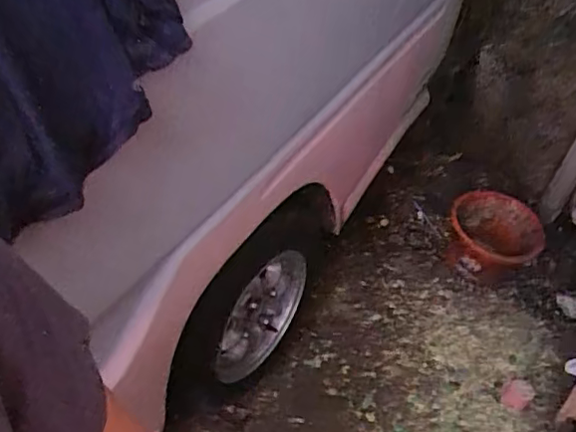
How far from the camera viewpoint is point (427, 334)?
5.228 feet

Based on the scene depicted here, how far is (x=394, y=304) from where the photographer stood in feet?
5.46

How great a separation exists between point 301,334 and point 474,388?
473 mm

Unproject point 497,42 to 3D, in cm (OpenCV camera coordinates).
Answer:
(63.7, -52.8, 172.2)

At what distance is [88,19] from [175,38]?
9.6 centimetres

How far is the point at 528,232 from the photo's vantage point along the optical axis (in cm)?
170.6

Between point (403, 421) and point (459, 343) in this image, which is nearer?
point (403, 421)

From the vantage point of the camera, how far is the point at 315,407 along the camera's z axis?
55.47 inches

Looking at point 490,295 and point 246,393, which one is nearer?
point 246,393

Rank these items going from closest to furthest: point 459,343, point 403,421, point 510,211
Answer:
point 403,421 < point 459,343 < point 510,211

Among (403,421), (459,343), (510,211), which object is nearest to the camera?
(403,421)

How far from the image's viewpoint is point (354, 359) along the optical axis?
1528 millimetres

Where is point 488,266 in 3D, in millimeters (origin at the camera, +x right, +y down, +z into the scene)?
(591, 148, 1669)

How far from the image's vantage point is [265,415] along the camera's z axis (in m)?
1.39

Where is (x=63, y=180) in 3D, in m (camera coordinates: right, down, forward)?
(-0.226, -0.036, 0.570)

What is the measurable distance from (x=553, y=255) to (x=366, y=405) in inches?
32.09

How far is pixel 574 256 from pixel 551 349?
0.34 m

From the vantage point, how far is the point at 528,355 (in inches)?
61.32

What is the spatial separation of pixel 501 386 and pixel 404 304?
1.119 ft

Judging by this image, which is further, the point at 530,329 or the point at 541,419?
the point at 530,329

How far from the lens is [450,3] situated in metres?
1.33

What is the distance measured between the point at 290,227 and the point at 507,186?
957 millimetres

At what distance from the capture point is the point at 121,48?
1.921 feet
